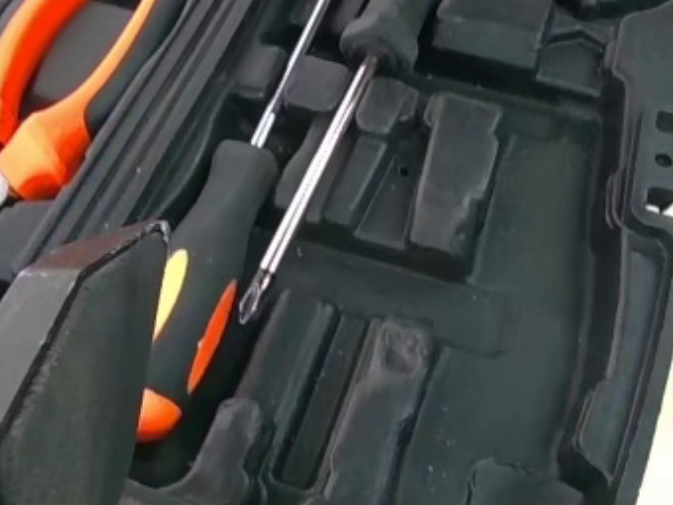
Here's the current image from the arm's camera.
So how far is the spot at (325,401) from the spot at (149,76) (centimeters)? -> 10.4 centimeters
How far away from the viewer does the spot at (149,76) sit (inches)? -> 8.7 inches
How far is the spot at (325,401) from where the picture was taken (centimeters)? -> 18.9 centimeters
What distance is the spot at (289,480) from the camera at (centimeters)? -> 17.7 centimeters
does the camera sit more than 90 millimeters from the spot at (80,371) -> nope
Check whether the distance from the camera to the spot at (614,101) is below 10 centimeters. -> nope
